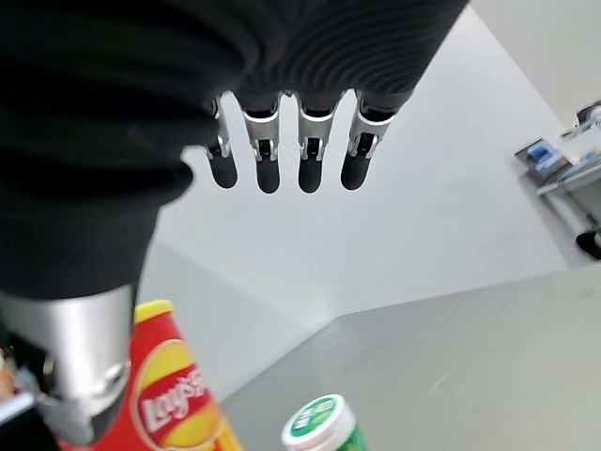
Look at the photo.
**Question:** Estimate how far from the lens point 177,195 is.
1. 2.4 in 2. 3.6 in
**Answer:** 1.

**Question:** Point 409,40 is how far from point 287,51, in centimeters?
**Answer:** 2.8 cm

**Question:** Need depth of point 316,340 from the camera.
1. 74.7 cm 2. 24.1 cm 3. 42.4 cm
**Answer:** 1.

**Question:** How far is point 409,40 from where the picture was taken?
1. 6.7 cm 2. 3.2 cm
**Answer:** 1.

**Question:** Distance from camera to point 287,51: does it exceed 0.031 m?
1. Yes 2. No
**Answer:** 1.

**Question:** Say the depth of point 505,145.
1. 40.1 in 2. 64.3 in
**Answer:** 1.

